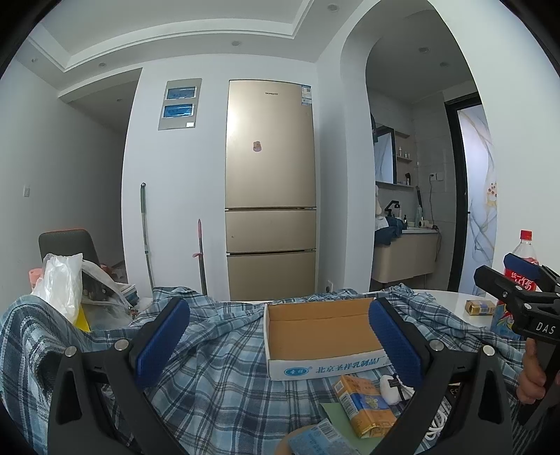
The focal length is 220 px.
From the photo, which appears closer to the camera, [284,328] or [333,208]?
[284,328]

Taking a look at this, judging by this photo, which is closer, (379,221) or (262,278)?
(262,278)

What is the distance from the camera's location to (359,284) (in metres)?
1.482

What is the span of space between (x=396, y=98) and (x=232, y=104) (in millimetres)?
1954

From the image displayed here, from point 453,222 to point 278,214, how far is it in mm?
1725

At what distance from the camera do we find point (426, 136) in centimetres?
176.2

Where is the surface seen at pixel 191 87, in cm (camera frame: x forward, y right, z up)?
(142.2, -77.0, 128.7)

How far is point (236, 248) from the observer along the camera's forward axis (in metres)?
1.181

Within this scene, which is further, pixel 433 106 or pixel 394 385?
pixel 433 106

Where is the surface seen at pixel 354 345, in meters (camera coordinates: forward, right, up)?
(0.323, 0.129, -0.190)

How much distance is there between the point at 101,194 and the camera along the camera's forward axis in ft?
7.994

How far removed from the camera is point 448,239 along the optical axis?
1645 millimetres

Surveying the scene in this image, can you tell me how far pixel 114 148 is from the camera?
2644 millimetres

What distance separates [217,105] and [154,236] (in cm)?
119.3

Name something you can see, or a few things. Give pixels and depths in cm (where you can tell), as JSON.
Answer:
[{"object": "white plastic bag", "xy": [63, 284]}, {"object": "empty shallow cardboard box", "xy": [322, 333], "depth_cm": 37.1}, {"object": "blue plaid shirt", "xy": [224, 354], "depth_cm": 29.9}]

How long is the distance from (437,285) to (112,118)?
4.763 meters

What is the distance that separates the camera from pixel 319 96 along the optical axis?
5.409 ft

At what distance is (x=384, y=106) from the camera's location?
5.908ft
